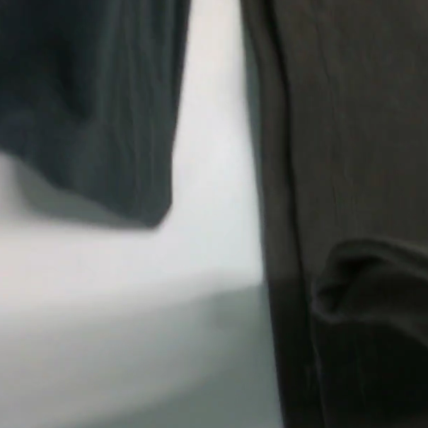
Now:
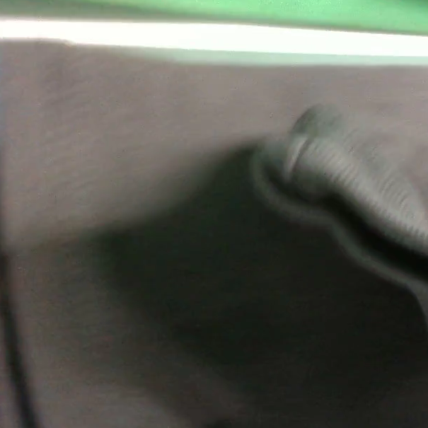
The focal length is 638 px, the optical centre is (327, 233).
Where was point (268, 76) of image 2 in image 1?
out of view
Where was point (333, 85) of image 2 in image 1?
out of view
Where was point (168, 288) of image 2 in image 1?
out of view
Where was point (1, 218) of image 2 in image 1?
out of view
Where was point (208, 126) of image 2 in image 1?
out of view
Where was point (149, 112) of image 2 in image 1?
out of view
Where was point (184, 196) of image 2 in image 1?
out of view
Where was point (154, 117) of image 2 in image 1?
out of view
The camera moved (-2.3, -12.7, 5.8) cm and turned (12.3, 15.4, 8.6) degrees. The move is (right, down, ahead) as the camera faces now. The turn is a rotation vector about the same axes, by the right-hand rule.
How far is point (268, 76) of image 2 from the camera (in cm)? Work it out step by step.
Match in image 1: out of view, so can't triangulate
Depth by eye ≈ 20.9 cm
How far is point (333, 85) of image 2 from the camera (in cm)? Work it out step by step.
Match in image 1: out of view, so can't triangulate
Depth by eye ≈ 22.6 cm
